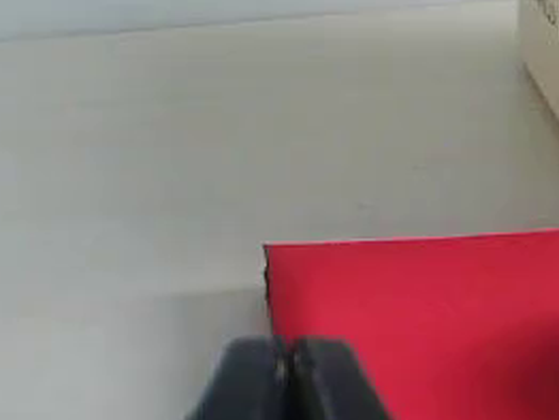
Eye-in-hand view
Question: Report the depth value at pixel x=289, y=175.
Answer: Roughly 52.2 centimeters.

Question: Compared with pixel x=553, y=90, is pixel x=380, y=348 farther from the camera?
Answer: No.

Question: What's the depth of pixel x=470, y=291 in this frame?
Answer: Roughly 42.7 centimeters.

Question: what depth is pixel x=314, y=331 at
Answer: Roughly 41.0 centimeters.

